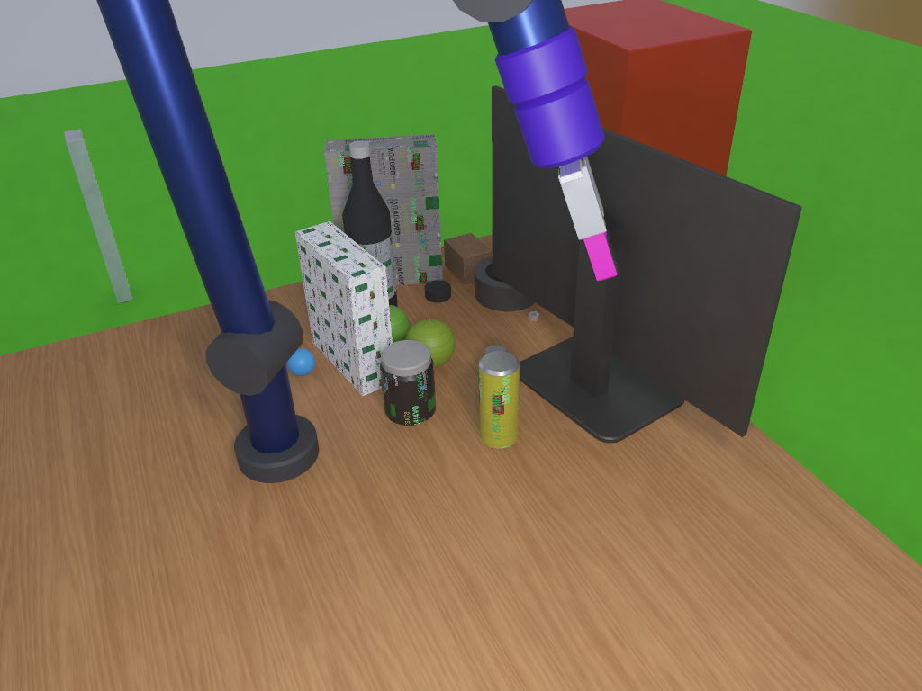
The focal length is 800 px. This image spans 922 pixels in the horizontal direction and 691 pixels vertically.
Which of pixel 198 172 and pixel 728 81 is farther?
pixel 728 81

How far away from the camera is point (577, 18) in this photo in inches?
100.10

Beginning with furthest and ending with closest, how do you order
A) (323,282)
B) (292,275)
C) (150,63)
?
(292,275) > (323,282) > (150,63)

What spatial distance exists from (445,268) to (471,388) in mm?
363

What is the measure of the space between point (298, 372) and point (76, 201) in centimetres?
286.5

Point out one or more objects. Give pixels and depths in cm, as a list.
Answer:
- ball [301,363]: 122.0 cm

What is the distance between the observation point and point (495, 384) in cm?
103.3

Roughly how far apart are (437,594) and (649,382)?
1.567 ft

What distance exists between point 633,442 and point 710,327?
0.217 meters

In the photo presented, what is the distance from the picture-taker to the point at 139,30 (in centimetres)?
76.2

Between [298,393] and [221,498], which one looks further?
[298,393]

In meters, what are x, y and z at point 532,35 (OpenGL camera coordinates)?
(0.058, 0.252, -0.655)

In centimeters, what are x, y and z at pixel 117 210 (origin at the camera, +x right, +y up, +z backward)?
(-149.7, 59.0, -350.5)

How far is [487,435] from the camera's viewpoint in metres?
1.091

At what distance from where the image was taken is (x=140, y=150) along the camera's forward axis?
4.058 metres

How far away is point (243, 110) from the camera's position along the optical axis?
451.2 centimetres

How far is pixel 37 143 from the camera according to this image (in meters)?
4.173

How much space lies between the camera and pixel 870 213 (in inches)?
130.19
